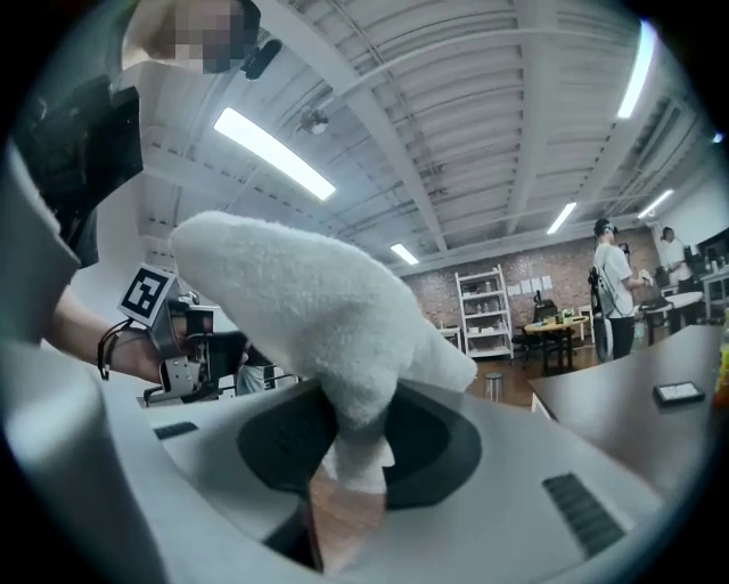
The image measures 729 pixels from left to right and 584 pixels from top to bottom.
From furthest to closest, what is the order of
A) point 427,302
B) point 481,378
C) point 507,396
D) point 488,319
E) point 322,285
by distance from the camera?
point 427,302 → point 488,319 → point 481,378 → point 507,396 → point 322,285

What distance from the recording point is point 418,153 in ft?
5.688

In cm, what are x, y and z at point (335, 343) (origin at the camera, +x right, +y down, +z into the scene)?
(-1.6, 3.0, 9.3)

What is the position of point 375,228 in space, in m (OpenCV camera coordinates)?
(0.245, -1.285, 3.499)

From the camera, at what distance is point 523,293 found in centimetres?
321.4

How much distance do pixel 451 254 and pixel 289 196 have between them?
12.702 feet

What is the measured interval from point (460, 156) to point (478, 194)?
3.344 ft

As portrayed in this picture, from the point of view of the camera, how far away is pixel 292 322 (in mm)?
91

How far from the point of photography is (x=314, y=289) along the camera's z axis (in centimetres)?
9.0

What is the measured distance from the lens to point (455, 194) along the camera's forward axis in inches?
97.60

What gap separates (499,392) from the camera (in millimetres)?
1569

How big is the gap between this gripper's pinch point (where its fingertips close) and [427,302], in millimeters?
4742

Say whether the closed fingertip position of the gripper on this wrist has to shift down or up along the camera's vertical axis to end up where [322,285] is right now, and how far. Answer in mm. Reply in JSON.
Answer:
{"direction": "up", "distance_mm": 55}

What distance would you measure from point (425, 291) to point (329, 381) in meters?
4.805

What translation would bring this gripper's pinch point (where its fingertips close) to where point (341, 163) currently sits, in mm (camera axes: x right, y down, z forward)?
(-273, -1624, 1750)

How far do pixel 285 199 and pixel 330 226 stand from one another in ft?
3.620

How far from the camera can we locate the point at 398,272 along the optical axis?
505.2 cm

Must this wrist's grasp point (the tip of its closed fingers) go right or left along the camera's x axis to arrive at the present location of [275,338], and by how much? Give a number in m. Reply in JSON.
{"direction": "left", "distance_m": 0.046}

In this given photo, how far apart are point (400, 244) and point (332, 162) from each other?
1.728m

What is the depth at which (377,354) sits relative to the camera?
0.304ft

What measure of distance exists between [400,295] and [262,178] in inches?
105.66

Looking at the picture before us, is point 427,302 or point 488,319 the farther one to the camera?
point 427,302

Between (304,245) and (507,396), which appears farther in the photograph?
(507,396)

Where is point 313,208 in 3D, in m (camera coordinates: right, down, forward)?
(-0.835, -1.366, 2.666)

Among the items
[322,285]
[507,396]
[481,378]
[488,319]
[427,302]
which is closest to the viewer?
[322,285]

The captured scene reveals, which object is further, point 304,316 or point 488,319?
point 488,319

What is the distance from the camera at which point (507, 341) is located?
3.219 metres
